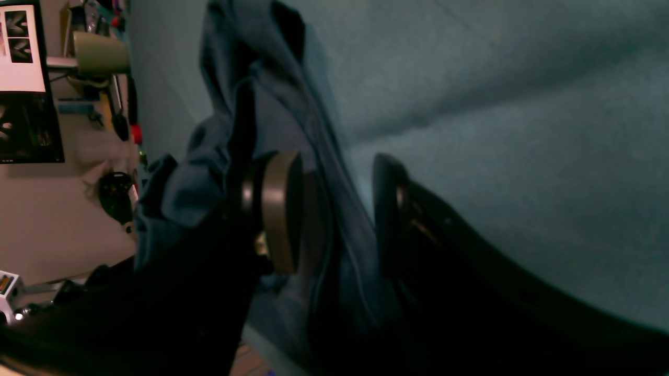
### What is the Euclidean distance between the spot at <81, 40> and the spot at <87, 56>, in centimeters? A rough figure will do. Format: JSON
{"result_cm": 3}

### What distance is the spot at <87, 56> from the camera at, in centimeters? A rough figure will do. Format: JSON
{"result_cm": 57}

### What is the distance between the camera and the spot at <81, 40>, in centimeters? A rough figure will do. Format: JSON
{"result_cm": 56}

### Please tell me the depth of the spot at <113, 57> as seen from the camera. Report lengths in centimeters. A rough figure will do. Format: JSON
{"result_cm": 59}

